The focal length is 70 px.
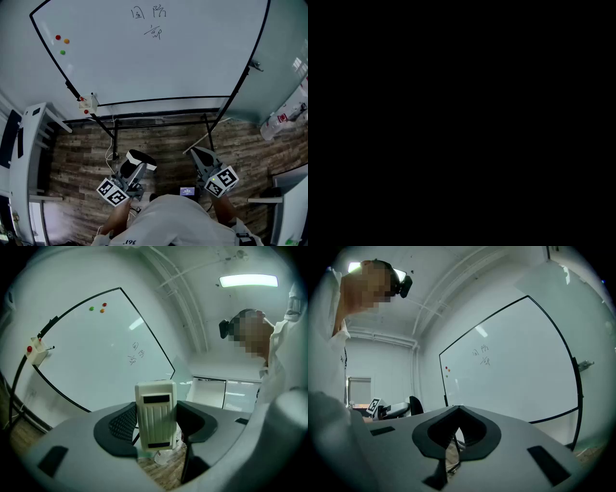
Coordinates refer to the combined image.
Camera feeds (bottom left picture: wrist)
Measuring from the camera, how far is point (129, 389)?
59.7cm

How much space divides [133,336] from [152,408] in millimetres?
638

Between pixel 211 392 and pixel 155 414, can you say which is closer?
pixel 155 414

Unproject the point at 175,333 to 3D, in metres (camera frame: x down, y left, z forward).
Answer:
(-0.903, -0.517, 1.735)

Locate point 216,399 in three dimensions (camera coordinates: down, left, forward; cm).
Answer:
(132.3, -258.6, 235.0)

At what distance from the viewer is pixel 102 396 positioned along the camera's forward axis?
0.442 meters

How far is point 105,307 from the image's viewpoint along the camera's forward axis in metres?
0.400

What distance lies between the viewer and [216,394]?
2.442 m

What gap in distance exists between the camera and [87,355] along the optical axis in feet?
1.223

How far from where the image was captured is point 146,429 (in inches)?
2.82

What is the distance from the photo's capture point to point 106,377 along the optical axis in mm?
468

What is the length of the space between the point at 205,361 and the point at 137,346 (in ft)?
7.193

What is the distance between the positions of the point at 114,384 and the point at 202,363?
2.351m

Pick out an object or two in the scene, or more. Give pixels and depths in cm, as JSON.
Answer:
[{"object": "eraser", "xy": [155, 415], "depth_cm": 7.6}]

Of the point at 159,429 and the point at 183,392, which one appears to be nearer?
the point at 159,429

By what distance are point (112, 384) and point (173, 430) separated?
0.548 meters

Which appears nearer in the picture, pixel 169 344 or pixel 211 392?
pixel 169 344

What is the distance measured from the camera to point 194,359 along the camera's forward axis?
2237 millimetres
